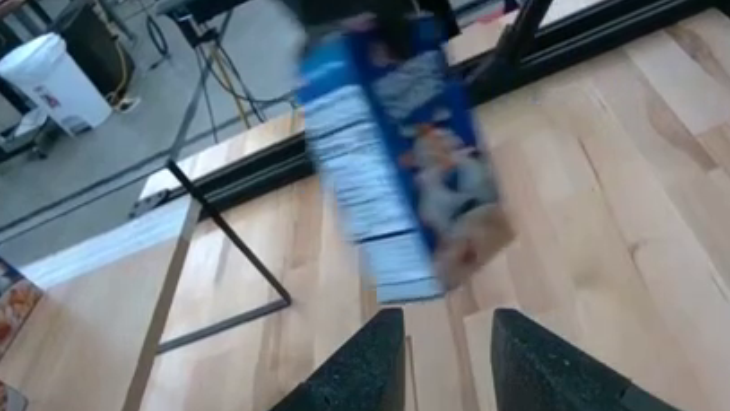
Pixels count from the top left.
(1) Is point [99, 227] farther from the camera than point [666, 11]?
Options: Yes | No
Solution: Yes
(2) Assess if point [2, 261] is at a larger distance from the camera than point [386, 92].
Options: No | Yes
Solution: Yes
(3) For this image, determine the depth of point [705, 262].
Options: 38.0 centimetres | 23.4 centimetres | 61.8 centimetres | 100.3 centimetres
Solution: 38.0 centimetres
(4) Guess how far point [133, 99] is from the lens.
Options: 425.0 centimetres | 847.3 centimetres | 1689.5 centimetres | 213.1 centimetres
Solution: 425.0 centimetres
